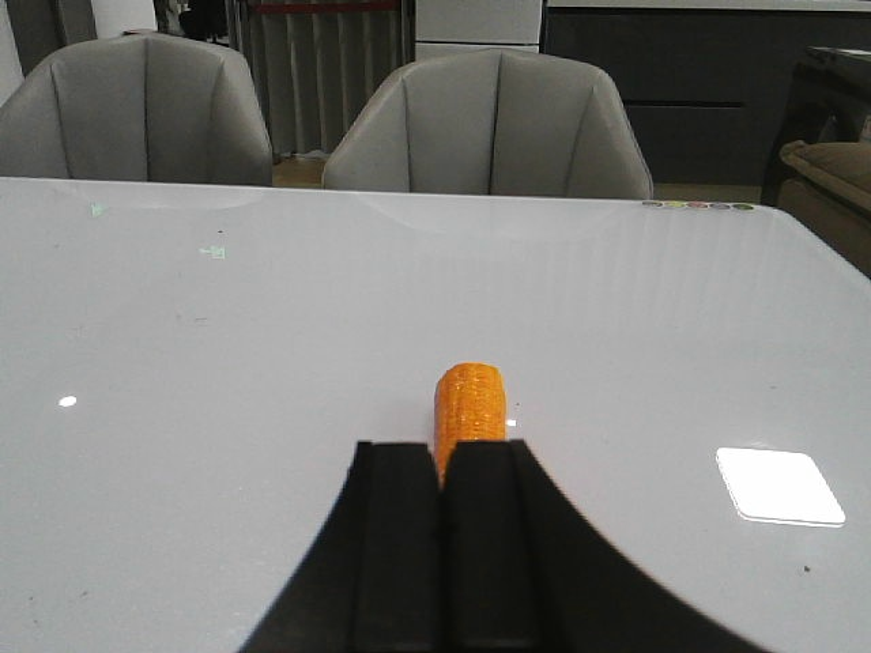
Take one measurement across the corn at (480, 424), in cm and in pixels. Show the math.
Physical span ≈ 4.0 cm
Endpoints: (434, 424), (506, 424)
Span in the image = 506 − 434 = 72 px
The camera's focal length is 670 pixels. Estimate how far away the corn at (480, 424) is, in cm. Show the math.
Distance from the camera = focal length × physical span / span in the image = 670 × 4.0 / 72 = 37.2 cm
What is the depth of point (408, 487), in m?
0.104
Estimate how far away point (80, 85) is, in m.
1.160
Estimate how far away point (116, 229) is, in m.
0.758
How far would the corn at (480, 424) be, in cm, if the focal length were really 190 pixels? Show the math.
Distance from the camera = focal length × physical span / span in the image = 190 × 4.0 / 72 = 10.6 cm
